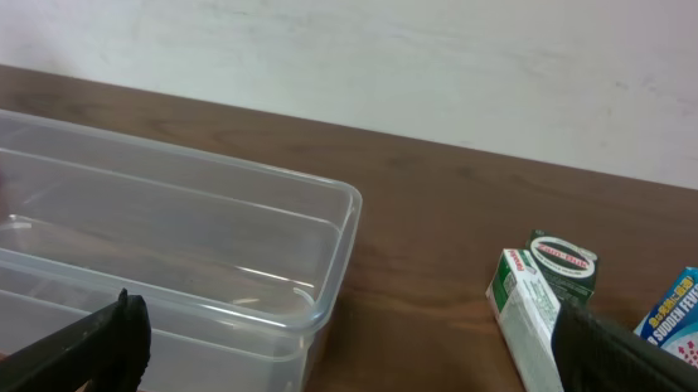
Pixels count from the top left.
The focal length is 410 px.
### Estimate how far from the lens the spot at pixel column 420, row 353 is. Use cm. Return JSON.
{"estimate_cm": 29.6}

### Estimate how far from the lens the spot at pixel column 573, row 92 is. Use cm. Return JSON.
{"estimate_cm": 54.3}

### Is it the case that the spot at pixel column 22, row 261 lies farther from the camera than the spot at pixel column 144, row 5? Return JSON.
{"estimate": false}

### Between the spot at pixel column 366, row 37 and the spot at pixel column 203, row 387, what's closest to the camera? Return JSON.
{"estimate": "spot at pixel column 203, row 387"}

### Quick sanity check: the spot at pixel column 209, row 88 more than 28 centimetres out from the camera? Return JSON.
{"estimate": true}

